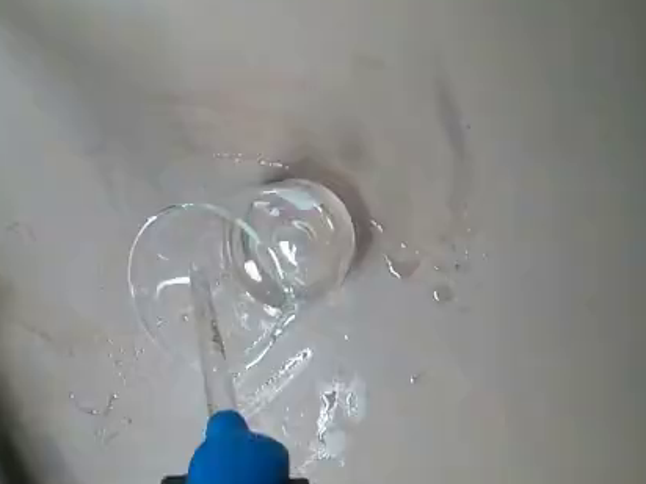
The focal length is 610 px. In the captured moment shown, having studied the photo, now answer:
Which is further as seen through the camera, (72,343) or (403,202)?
(72,343)

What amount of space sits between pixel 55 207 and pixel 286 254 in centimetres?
20.9

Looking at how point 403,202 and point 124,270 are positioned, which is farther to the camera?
point 124,270

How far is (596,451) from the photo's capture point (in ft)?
1.218

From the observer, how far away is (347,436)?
1.417 ft

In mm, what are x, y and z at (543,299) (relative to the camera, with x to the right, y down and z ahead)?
(128, 35, 364)

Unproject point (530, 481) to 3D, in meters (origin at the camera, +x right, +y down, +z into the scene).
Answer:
(0.134, 0.155, 0.390)

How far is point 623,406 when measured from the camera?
36.0 centimetres

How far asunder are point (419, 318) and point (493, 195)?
9.0cm

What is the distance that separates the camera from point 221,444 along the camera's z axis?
13.6 centimetres

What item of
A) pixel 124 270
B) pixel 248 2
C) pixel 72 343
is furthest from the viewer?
pixel 72 343

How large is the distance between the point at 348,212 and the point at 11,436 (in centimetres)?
43.3

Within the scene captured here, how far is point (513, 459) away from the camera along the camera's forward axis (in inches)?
15.39

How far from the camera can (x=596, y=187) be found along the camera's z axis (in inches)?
13.47

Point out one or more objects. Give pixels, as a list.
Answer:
- pipette (212, 346)

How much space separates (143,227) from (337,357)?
17.7 cm

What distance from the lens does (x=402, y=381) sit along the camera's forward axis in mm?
408

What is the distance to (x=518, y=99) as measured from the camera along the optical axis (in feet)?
1.139
